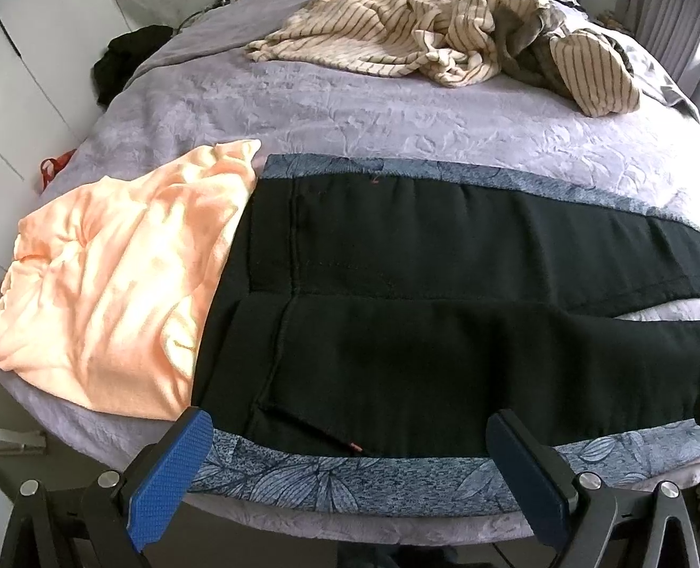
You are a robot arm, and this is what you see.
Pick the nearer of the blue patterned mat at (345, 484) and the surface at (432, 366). The blue patterned mat at (345, 484)
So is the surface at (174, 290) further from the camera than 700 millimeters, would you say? No
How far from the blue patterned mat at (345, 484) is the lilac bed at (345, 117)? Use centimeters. 43.0 centimeters
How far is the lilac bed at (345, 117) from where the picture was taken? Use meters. 0.413 meters
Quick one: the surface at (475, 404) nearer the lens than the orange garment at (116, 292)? Yes
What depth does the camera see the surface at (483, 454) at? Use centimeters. 21.1 centimeters
